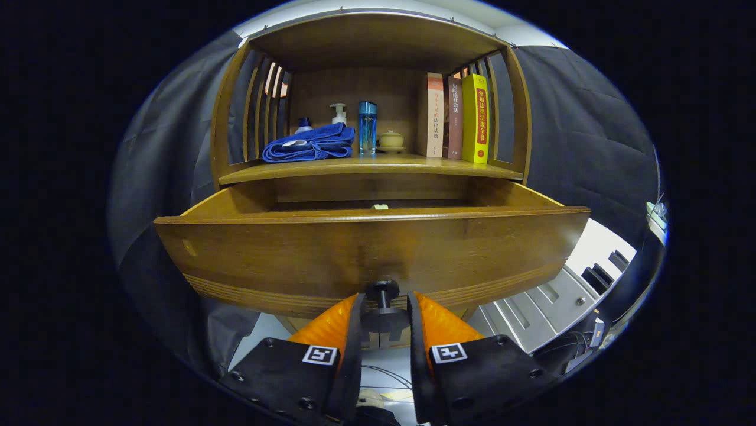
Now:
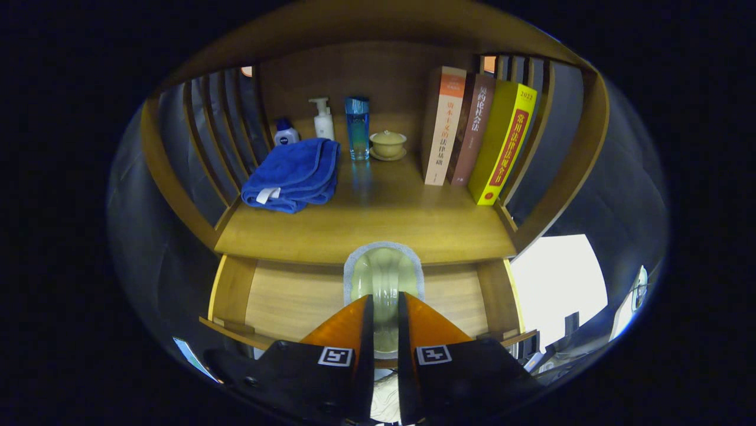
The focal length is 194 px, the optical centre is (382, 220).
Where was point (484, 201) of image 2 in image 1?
[478, 159]
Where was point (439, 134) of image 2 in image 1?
[431, 115]
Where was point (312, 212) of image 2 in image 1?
[333, 159]
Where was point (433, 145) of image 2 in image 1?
[428, 124]
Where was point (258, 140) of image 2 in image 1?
[281, 132]
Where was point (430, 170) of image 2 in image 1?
[429, 145]
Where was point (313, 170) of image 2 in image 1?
[337, 133]
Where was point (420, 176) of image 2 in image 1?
[421, 155]
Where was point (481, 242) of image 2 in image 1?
[489, 168]
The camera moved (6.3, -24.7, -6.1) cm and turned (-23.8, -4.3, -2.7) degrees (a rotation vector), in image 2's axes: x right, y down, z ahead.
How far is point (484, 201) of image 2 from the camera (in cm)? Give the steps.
Same point in image 1: (478, 159)
Lens distortion: too large to triangulate
Estimated depth: about 33.5 cm
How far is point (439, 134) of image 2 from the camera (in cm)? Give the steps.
Same point in image 1: (431, 115)
Lens distortion: too large to triangulate
Estimated depth: about 29.0 cm
